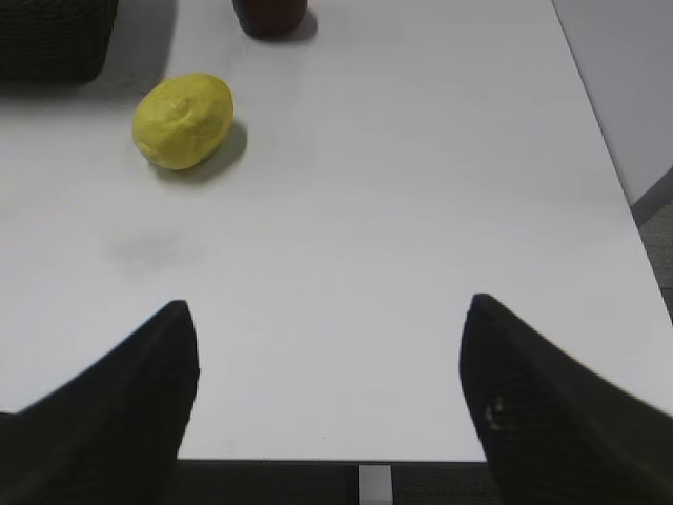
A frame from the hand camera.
Prompt: Distance from camera to the spot at (17, 174): does it exceed 320 mm?
Response: yes

Prompt: Estimate the distance from the camera to the yellow lemon.
Response: 420 mm

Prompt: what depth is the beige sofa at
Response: can't see any beige sofa

Prompt: depth from camera for the spot at (547, 479)
Response: 83 mm

